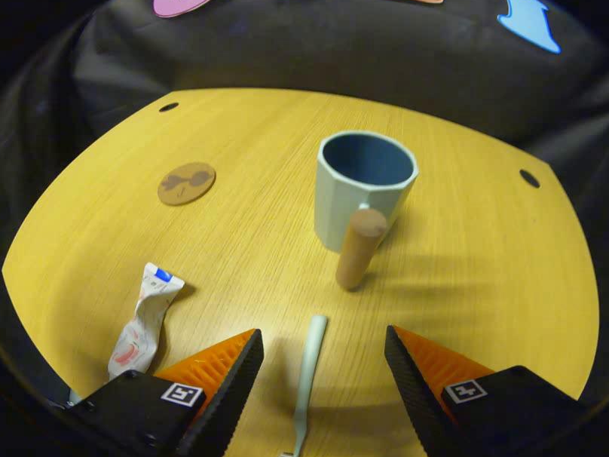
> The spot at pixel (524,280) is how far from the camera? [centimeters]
I'd estimate 19.4 centimeters.
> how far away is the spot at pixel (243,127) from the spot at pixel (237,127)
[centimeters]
It's about 1.1 centimeters.
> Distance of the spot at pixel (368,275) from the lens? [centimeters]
That's 21.1 centimeters.
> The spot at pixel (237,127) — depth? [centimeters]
37.9 centimeters from the camera.
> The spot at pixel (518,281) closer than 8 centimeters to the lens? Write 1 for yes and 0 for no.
0
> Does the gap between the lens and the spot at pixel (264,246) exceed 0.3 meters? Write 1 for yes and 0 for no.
0
